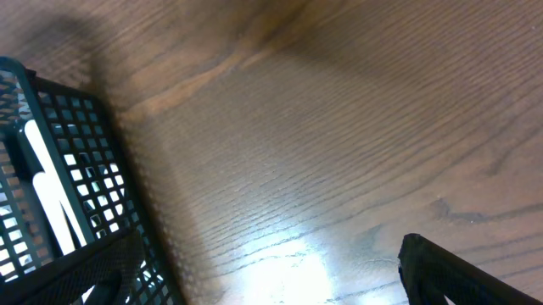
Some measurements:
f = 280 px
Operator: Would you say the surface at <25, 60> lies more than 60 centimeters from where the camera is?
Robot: No.
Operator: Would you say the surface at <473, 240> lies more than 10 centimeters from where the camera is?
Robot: Yes.
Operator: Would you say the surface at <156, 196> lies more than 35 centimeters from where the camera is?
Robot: No.
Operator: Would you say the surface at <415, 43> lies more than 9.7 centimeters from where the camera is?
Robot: Yes.
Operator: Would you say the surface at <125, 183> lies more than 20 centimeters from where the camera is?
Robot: Yes.
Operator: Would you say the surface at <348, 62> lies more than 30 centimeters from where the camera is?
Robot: No.
